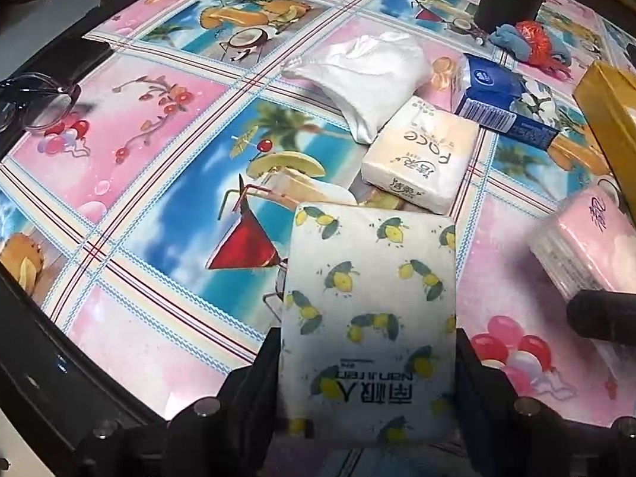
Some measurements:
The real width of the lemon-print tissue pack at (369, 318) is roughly 49mm.
